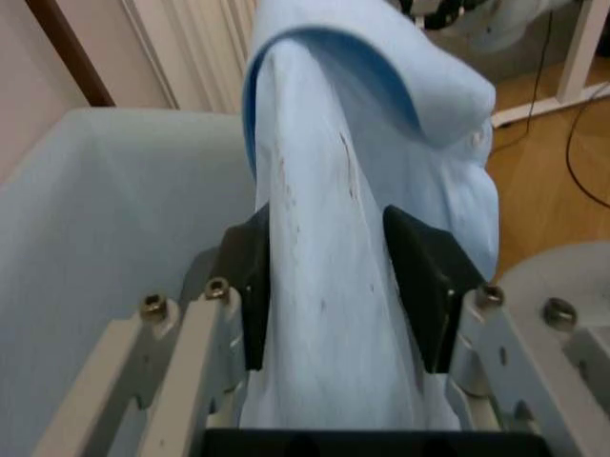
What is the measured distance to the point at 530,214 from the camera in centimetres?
95.7

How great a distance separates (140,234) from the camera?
70.5 cm

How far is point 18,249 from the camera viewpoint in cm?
46.2

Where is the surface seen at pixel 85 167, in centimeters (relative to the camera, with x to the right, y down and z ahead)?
(-42.5, -9.4, 59.5)

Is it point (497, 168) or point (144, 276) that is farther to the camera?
point (497, 168)

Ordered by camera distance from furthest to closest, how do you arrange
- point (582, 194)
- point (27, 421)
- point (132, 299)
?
point (582, 194) > point (132, 299) > point (27, 421)

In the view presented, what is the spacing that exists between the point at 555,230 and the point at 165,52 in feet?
4.311

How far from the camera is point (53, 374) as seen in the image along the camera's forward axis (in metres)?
0.471

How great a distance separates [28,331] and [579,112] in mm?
1595

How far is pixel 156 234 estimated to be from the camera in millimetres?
730

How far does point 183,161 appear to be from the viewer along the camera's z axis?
26.61 inches

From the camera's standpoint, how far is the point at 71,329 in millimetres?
512

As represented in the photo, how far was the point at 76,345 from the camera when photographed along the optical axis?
20.25 inches

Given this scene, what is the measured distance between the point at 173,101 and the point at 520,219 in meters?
1.228

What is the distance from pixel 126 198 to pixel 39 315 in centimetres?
25.4

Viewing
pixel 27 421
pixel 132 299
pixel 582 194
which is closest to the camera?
pixel 27 421

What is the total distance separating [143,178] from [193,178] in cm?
10.5

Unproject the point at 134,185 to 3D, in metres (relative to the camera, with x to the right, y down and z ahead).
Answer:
(-0.371, -0.076, 0.676)

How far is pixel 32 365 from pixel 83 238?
0.588 ft

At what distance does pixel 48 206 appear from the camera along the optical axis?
0.518 metres

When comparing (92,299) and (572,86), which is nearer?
(92,299)

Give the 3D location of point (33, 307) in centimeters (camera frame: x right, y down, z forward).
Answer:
(-40.6, 8.7, 46.0)

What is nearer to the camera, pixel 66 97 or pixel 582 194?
pixel 66 97
